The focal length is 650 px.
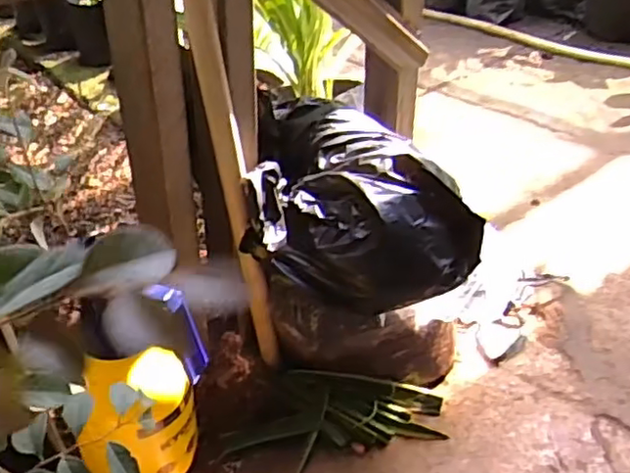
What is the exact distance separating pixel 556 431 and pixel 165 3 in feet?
2.050

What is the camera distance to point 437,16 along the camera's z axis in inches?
78.56

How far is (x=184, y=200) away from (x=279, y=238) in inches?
4.16

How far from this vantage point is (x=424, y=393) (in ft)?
2.588

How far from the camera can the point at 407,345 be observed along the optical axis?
2.584 ft

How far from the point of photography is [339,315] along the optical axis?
74.0cm

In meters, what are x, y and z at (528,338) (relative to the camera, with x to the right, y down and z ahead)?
(0.288, 0.138, 0.889)

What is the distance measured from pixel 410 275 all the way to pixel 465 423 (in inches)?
8.71

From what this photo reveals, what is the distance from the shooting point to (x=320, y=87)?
1.143 meters

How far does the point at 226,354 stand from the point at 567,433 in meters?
0.420

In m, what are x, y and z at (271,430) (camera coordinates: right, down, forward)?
(-0.053, 0.233, 0.776)

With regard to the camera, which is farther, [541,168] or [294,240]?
[541,168]

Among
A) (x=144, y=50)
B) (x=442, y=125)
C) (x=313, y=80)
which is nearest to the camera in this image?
(x=144, y=50)

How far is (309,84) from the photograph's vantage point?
1101 mm

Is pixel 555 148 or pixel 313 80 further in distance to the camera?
pixel 555 148

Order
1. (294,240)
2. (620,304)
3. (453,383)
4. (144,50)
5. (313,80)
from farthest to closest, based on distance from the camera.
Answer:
(313,80)
(620,304)
(453,383)
(294,240)
(144,50)

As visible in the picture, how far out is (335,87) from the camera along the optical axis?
44.89 inches

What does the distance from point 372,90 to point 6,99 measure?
3.877 ft

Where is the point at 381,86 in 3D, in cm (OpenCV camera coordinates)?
(9.2, -21.0, 91.5)

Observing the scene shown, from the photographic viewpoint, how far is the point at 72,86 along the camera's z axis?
1713 millimetres

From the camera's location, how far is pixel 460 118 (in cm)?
149.1

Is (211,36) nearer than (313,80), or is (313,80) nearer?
(211,36)

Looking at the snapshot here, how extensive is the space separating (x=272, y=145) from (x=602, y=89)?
3.585 feet
